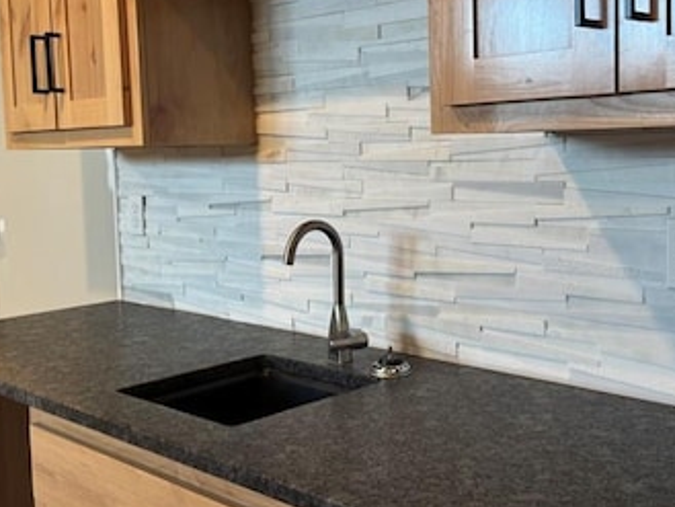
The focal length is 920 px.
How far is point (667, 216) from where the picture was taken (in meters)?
1.47

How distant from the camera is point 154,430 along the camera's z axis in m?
1.47

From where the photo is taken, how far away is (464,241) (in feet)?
5.85

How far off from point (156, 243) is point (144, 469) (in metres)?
1.13

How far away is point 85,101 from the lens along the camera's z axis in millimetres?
2120

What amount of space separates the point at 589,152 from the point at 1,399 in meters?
1.67

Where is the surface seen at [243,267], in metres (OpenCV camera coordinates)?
(-0.24, 0.03, 2.30)

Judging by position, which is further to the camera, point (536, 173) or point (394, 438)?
point (536, 173)

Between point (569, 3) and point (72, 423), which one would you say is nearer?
point (569, 3)

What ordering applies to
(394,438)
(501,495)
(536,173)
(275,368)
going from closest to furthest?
1. (501,495)
2. (394,438)
3. (536,173)
4. (275,368)

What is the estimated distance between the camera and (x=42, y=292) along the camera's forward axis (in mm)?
3137

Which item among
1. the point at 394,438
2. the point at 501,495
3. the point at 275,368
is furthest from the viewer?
the point at 275,368

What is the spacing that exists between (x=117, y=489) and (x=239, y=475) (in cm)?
39

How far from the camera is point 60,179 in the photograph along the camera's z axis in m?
2.96

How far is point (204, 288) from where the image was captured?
7.97 ft

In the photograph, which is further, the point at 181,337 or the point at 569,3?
the point at 181,337

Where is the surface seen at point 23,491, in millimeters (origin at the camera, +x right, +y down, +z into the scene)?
(-840, 636, 2508)

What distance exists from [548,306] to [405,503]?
2.07 feet

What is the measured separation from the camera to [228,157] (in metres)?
2.31

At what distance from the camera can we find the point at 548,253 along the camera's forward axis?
1641 millimetres

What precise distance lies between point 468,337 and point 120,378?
685 mm

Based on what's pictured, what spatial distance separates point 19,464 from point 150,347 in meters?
0.69

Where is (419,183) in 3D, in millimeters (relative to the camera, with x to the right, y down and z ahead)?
(167, -142, 1848)
